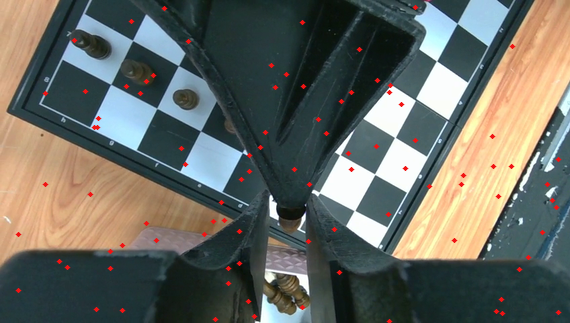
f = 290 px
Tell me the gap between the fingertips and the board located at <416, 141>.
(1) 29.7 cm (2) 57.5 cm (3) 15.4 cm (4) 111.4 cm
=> (3)
